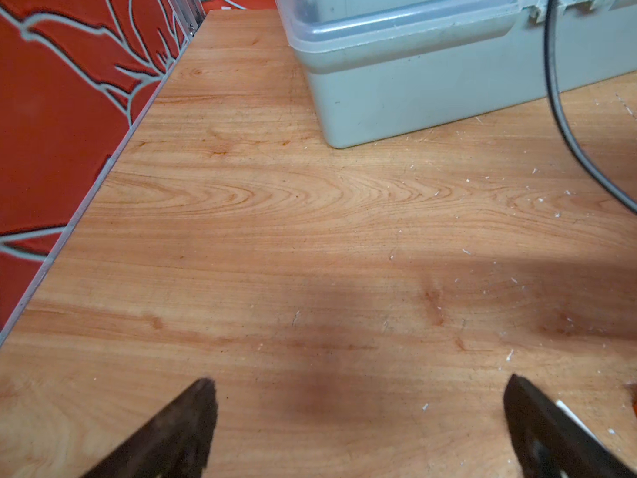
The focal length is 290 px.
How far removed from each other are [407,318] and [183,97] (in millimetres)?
358

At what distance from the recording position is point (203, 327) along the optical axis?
236 millimetres

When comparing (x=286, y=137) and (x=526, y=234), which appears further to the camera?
(x=286, y=137)

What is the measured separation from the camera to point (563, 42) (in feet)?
0.73

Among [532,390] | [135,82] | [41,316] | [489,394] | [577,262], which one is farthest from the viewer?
[135,82]

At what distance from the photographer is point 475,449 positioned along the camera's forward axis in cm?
17.0

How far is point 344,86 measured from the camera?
22.4cm

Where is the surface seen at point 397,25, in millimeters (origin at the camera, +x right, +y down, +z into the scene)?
(54, -136, 188)

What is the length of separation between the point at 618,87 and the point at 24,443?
59.7cm

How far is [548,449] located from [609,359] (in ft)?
0.58

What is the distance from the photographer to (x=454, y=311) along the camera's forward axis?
20.7 centimetres

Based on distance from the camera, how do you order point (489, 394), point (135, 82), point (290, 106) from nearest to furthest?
point (489, 394)
point (290, 106)
point (135, 82)

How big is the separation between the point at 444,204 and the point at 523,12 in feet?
0.48

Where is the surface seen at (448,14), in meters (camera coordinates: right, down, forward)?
(0.091, -0.146, 0.187)

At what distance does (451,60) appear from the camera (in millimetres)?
219

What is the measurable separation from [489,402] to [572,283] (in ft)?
0.35

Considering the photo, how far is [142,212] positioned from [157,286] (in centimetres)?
8.0

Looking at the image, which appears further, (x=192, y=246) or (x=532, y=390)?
(x=192, y=246)

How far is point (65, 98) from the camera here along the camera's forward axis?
0.35 meters

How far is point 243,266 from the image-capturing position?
255mm

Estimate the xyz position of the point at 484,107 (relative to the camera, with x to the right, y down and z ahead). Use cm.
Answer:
(17.1, -12.6, 27.5)

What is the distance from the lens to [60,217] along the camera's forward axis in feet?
1.12

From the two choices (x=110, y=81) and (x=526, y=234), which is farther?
(x=110, y=81)
